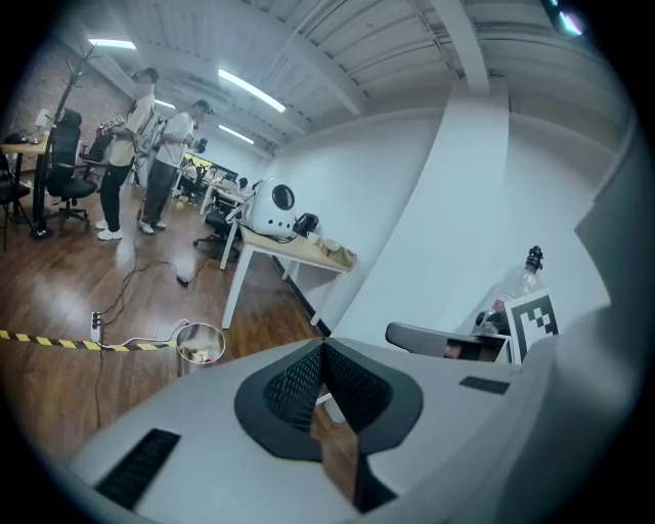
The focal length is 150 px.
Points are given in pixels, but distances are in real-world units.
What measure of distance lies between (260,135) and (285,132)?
935 millimetres

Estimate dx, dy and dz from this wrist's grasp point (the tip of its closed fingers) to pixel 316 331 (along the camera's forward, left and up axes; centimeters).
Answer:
(140.4, 7.6, -72.0)

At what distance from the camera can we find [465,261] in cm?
64.2

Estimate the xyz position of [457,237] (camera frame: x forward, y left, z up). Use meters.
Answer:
(0.688, -0.743, 0.106)

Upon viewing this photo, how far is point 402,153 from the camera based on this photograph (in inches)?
50.85

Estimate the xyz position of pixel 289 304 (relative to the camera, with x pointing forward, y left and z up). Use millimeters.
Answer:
(1734, 398, -555)

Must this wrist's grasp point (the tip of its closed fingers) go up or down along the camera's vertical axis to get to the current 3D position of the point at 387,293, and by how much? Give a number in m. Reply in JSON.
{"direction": "down", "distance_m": 0.178}

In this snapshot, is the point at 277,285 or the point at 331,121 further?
the point at 331,121

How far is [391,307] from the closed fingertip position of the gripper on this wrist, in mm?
918

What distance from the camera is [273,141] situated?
4083 mm

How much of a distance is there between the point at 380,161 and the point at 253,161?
15.441ft

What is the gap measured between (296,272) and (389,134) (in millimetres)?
2150

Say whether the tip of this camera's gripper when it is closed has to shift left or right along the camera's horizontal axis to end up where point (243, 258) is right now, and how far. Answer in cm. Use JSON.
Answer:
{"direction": "left", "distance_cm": 49.7}

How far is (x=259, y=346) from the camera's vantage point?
3.368ft

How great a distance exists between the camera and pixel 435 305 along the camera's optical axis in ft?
2.322

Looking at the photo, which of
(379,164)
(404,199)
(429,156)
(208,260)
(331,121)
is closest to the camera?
(429,156)

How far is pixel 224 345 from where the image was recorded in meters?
0.626

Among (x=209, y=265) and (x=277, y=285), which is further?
(x=277, y=285)

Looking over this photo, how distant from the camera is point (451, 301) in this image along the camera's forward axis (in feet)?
2.142

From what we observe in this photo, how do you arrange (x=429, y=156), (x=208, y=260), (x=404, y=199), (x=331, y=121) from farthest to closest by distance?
(x=331, y=121), (x=208, y=260), (x=404, y=199), (x=429, y=156)

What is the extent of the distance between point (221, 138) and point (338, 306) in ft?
19.180

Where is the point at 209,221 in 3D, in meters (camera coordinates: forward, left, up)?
(1.686, 1.456, 0.455)

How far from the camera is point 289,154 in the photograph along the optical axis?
3.663m

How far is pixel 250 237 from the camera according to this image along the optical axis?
869mm

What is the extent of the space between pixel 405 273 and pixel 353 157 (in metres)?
1.714

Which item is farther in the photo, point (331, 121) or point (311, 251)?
point (331, 121)

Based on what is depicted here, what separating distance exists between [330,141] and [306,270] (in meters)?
2.253
